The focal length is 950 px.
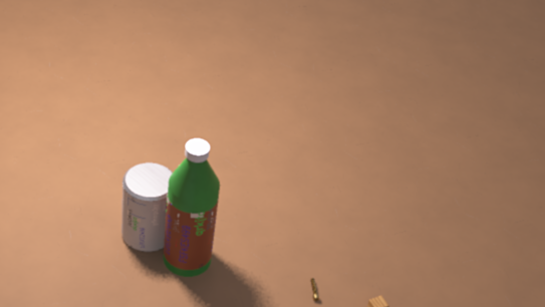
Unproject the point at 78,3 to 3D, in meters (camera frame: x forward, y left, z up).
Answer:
(1.764, 0.359, 0.278)

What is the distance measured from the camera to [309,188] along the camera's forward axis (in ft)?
4.834

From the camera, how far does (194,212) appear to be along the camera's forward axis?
48.18 inches

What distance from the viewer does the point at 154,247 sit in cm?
132.6

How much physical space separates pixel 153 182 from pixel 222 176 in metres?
0.204

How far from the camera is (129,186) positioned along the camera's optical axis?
127.2 cm

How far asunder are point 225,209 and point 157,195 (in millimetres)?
175

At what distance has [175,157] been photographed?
148.8 centimetres

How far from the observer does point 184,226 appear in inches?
48.92

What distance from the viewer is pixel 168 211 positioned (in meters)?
1.251

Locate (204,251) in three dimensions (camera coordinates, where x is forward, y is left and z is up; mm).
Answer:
(1286, 93, -133)

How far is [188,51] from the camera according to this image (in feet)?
5.563

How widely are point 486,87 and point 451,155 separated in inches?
8.43

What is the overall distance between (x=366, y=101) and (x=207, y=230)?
0.504 m
